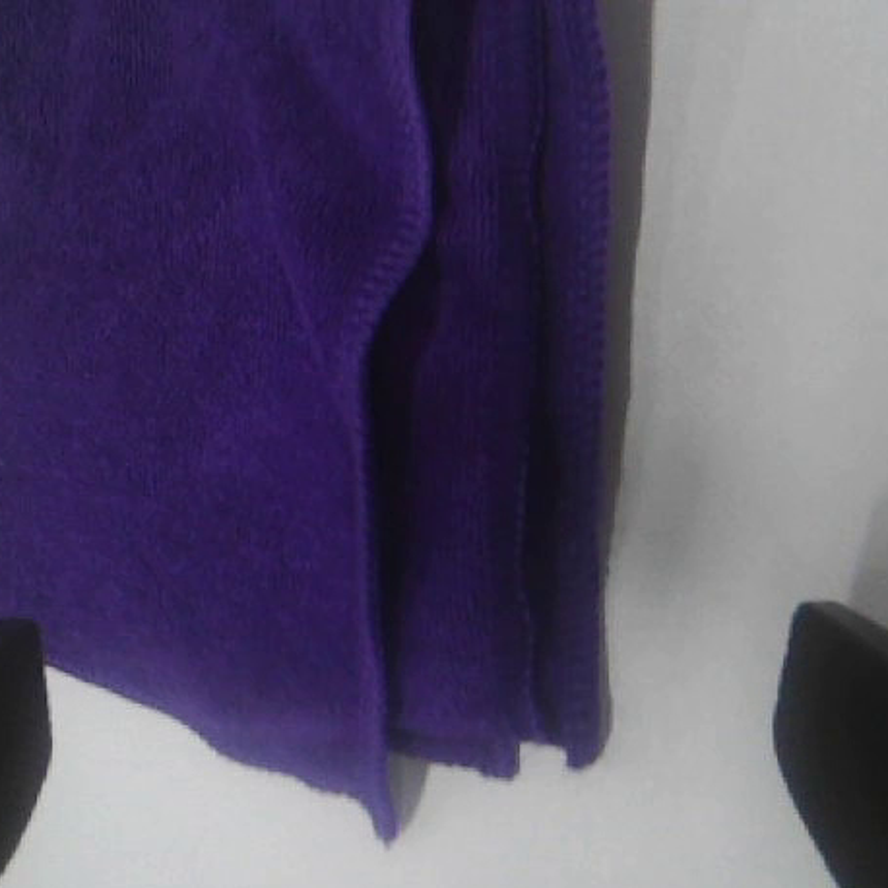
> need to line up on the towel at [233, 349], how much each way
3.0 centimetres to the left, 2.3 centimetres up
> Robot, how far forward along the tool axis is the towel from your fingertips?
7.1 centimetres
